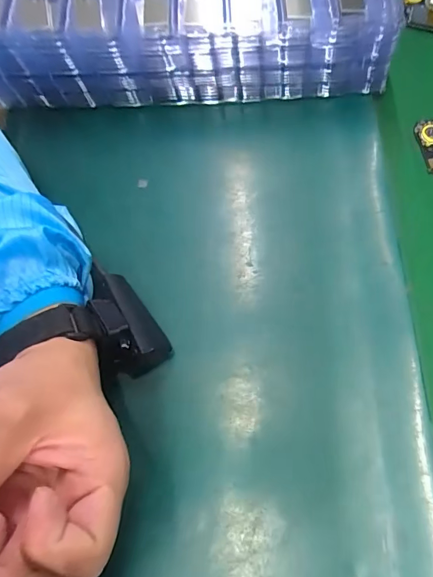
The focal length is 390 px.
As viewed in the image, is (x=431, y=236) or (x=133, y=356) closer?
(x=133, y=356)

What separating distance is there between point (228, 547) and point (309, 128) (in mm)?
358

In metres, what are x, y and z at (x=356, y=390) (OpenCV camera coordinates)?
(0.104, 0.076, 0.273)

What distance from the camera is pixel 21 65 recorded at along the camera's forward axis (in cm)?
36.9

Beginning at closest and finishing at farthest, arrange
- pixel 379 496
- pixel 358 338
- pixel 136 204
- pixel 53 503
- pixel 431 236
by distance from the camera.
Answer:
1. pixel 53 503
2. pixel 379 496
3. pixel 358 338
4. pixel 431 236
5. pixel 136 204

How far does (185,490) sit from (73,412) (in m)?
0.11

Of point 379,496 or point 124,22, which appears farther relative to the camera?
point 124,22

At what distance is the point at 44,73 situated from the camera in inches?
14.79

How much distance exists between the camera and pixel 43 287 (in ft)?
0.90

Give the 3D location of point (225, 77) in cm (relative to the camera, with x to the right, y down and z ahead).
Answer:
(1.1, -19.0, 36.7)

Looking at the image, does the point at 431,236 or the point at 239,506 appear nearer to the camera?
the point at 239,506

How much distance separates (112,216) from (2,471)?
0.22m

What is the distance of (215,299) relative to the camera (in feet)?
1.04

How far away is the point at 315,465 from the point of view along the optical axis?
266mm

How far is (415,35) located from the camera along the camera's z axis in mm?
412

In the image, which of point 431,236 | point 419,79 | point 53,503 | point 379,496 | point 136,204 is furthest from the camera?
point 419,79

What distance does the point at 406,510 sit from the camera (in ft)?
0.78

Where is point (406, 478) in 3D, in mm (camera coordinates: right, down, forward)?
(130, 130, 246)

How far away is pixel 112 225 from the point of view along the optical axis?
0.36 meters

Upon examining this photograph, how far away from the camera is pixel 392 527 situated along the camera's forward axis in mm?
238

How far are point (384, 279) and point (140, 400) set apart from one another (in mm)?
211

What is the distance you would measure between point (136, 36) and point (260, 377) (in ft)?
0.98

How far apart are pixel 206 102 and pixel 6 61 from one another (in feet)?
0.56
